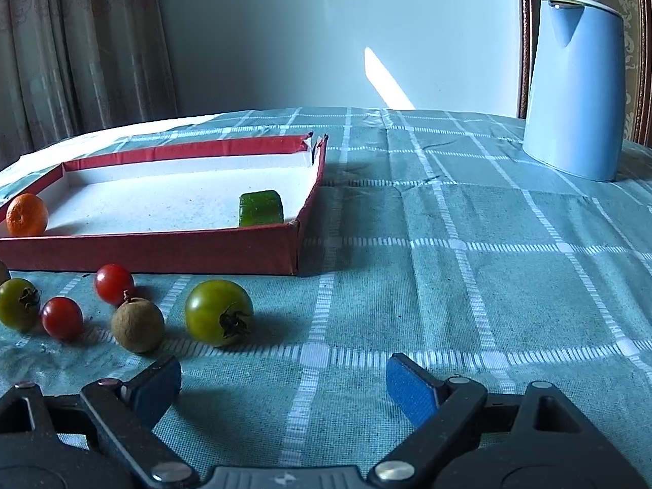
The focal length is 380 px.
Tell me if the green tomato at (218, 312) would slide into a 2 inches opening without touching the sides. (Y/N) Y.
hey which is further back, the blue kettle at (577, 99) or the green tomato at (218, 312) The blue kettle.
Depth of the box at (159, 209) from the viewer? 13.0 inches.
